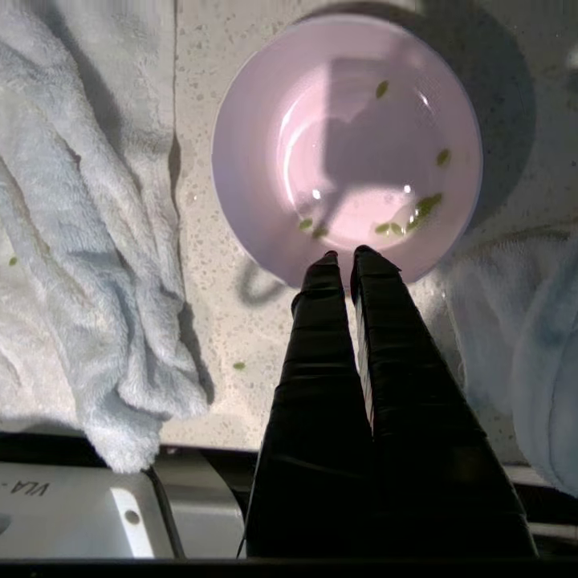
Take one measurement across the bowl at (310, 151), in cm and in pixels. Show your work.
Actual span: about 12.0 cm
Edge pixels: (210, 156), (481, 143)
Apparent span = sqrt((481 - 210)^2 + (156 - 143)^2) = 271 px
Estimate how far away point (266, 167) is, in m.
0.270
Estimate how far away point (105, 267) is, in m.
0.291
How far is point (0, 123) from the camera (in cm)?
27.5
